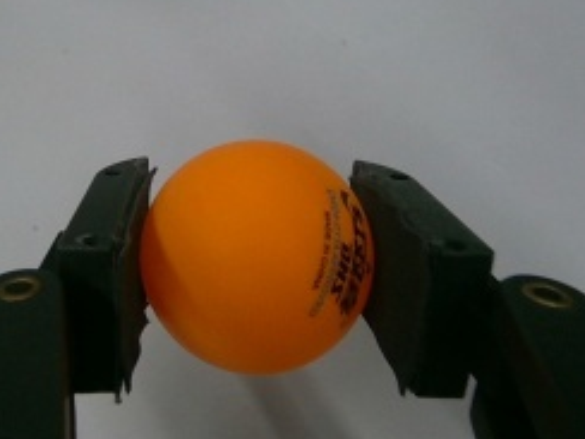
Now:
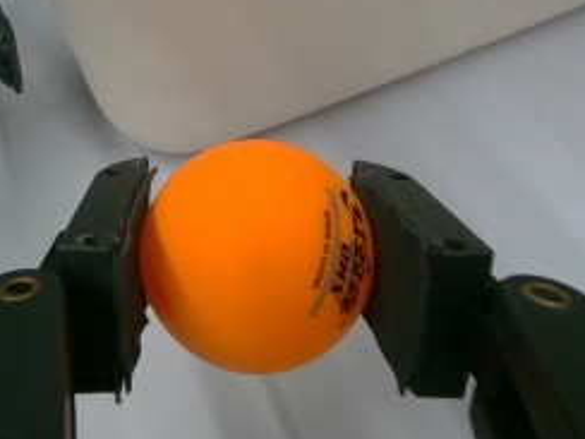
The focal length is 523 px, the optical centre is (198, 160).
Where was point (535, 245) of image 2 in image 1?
out of view
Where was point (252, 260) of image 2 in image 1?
moved
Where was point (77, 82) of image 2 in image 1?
out of view
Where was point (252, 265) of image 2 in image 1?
moved
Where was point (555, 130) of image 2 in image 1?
out of view
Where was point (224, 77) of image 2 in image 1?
out of view
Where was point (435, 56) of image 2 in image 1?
out of view
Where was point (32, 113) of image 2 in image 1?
out of view
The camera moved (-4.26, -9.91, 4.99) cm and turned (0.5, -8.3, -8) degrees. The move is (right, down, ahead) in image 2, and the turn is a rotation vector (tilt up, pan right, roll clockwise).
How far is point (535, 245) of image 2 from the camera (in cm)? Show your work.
In image 1: out of view, so can't triangulate
Estimated depth ~ 16.3 cm
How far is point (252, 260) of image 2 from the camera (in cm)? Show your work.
In image 1: it moved, so can't triangulate
Estimated depth ~ 6.5 cm
